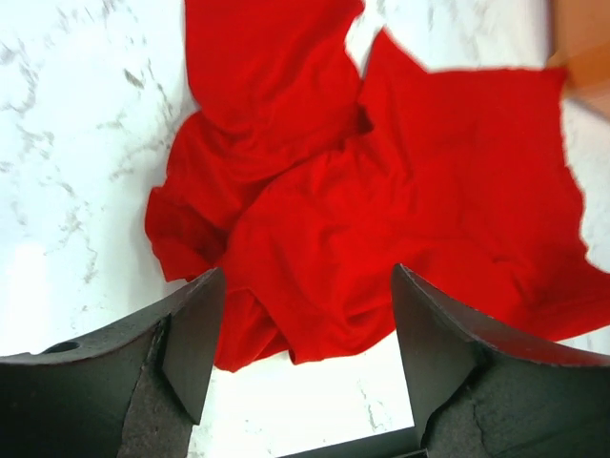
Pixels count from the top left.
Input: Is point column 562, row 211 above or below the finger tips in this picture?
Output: Above.
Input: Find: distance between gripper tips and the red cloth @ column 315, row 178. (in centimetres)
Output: 17.3 centimetres.
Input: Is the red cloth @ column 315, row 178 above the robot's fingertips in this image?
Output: Yes.
